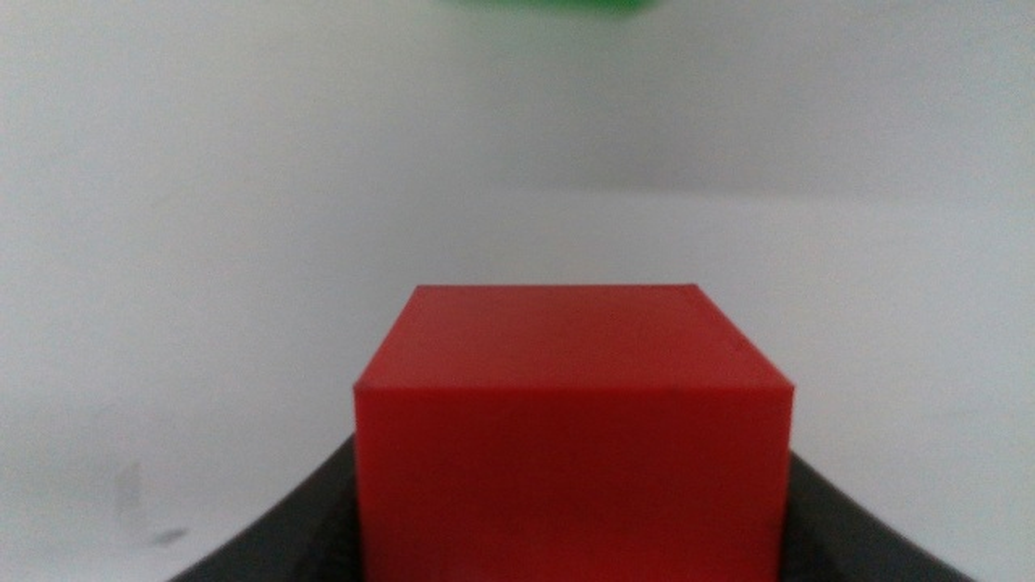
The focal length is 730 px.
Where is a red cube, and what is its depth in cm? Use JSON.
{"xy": [576, 429], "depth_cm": 9.2}
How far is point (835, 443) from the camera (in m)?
0.207
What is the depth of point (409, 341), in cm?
11.2
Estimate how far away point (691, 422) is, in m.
0.094
